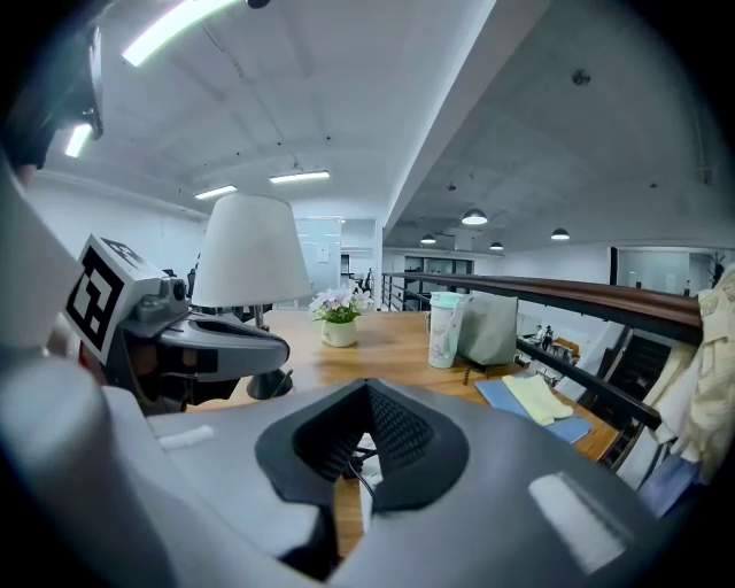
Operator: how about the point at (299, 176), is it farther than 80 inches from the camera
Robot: Yes
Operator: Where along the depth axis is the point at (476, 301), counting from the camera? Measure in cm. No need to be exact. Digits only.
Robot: 43
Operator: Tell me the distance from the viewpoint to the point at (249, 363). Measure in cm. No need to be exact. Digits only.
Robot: 11
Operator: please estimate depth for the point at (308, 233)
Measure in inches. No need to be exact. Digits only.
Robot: 155
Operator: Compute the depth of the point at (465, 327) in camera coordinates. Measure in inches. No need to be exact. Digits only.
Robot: 17
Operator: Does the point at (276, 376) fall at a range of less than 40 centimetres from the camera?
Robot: Yes
